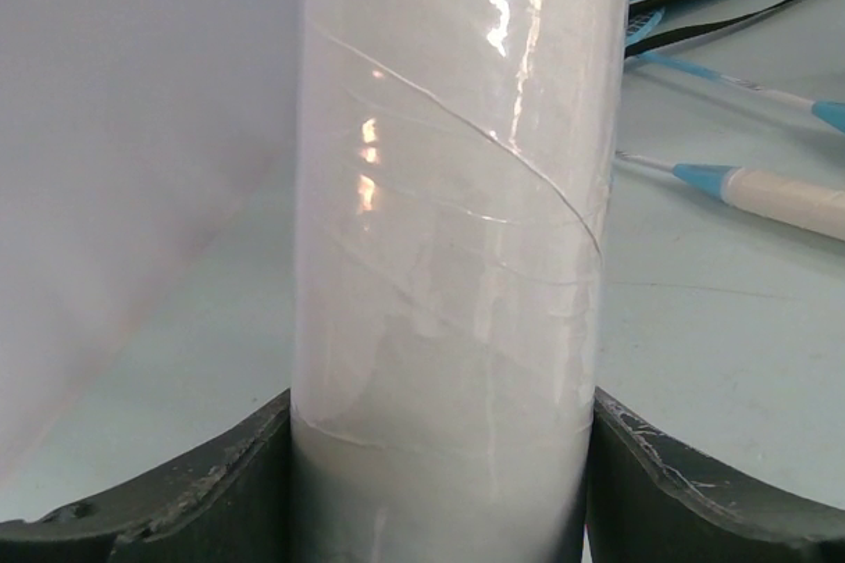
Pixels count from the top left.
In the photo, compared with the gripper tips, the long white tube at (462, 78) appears higher.
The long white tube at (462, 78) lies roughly 8.2 centimetres from the fingertips.
